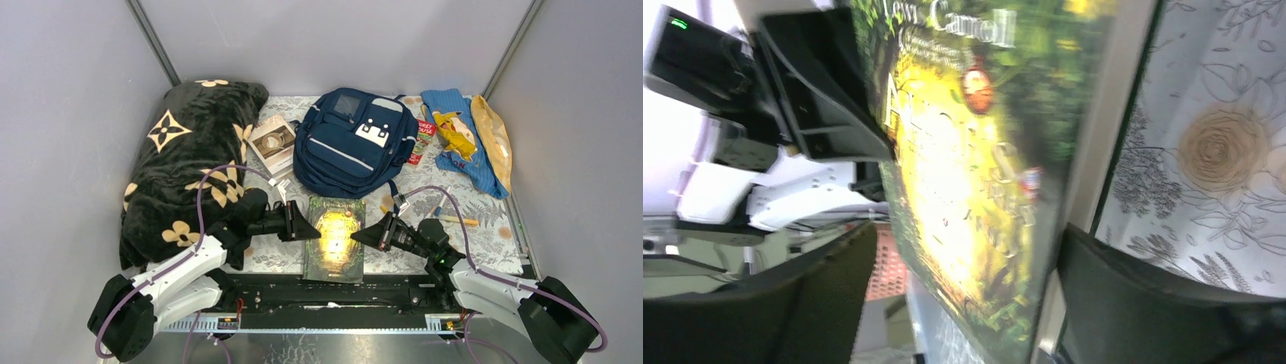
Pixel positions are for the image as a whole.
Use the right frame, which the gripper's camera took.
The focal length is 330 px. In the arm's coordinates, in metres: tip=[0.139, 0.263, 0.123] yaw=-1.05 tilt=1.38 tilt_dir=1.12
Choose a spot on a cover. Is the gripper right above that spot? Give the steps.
Cover: pixel (969, 152)
Spot straight below the gripper: (1159, 221)
Offset right in the picture ≈ 0.003 m
Offset up in the picture ≈ 0.034 m
Picture right, in the arm's axes = (cos(yaw), sin(yaw)) = (cos(-1.05), sin(-1.05)) = (0.498, -0.867)
Picture up, in the arm's axes = (-sin(yaw), cos(yaw)) = (0.867, 0.498)
Move = offset right × picture right + offset up × picture up = 0.003 × (0.498, -0.867) + 0.034 × (0.867, 0.498) = (0.031, 0.014) m
Goal = tip + move = (0.139, 0.263) + (0.031, 0.014) = (0.170, 0.277) m
Distance to move = √(0.031² + 0.014²) = 0.034 m
Lined up (within 0.02 m)? 0.034 ≥ 0.02, so no
